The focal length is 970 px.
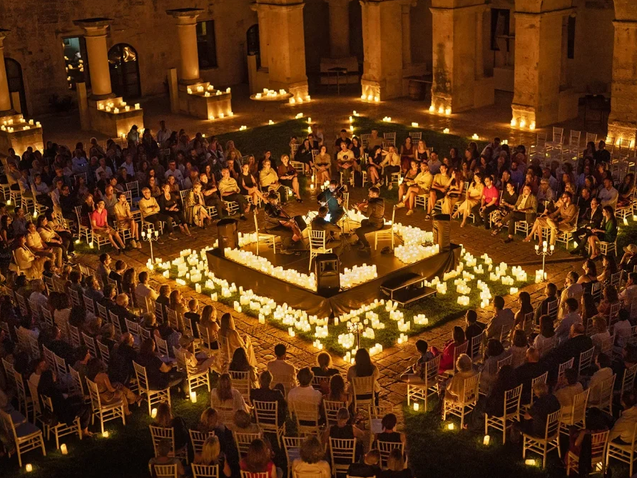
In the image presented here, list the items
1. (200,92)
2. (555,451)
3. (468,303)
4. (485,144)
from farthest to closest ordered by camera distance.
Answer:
(200,92), (485,144), (468,303), (555,451)

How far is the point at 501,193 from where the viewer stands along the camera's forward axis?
18479 millimetres

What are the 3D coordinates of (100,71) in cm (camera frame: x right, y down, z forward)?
(-607, -465, 2716)

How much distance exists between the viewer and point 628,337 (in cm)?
1243

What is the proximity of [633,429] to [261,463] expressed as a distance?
398 cm

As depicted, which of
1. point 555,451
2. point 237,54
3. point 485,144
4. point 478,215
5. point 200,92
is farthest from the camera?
point 237,54

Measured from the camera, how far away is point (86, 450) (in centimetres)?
1174

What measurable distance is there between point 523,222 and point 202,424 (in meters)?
9.24

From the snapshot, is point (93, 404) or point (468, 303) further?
point (468, 303)

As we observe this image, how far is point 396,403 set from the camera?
12.5 meters

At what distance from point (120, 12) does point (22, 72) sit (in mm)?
3709

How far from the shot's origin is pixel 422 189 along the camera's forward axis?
1959cm

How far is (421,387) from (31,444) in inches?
187

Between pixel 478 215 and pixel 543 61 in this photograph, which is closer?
pixel 478 215

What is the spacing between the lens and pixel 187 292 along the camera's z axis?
16.5m

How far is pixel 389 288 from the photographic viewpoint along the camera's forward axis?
15.3 m

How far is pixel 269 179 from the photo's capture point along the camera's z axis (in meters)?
20.2

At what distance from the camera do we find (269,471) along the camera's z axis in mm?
10077

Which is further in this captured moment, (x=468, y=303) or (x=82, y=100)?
(x=82, y=100)

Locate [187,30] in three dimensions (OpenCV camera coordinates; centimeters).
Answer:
(-380, -608, 2845)

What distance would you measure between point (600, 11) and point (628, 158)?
8288 mm

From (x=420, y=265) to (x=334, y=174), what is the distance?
21.4 feet

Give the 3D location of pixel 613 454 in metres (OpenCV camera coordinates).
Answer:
(3.29, 2.40, 10.83)
